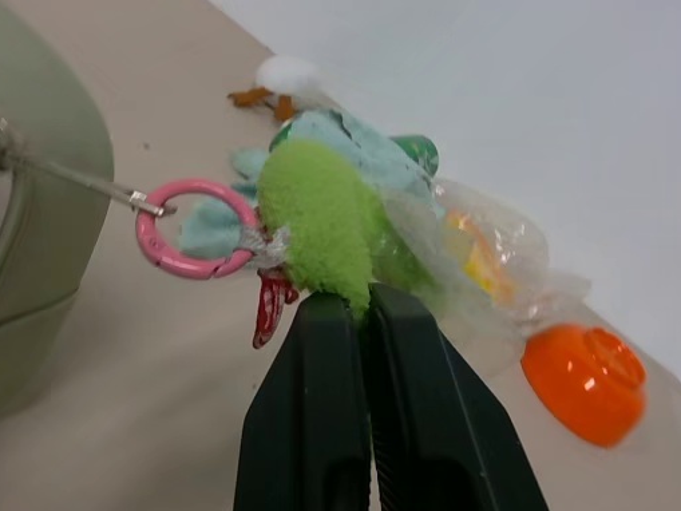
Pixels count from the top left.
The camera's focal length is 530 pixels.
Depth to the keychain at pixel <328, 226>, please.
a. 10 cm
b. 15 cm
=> a.
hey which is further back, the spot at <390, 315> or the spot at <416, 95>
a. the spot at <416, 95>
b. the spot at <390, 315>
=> a.
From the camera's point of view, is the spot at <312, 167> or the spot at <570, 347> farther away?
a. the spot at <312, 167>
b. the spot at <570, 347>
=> b.
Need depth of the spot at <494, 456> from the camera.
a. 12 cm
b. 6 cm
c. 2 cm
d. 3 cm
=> b.
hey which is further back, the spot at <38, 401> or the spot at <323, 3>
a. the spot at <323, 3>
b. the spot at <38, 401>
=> a.
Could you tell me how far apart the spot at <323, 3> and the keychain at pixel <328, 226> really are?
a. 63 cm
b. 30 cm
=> a.
